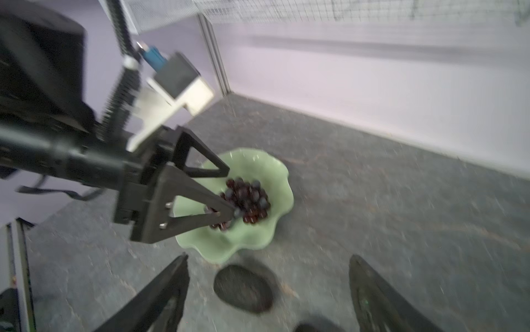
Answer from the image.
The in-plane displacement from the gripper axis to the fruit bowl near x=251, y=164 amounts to 0.032 m left and 0.113 m down.
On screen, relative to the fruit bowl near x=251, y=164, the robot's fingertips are lower.
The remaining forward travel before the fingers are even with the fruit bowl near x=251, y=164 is 0.316 m.
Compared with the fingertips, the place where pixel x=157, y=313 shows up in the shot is lower.
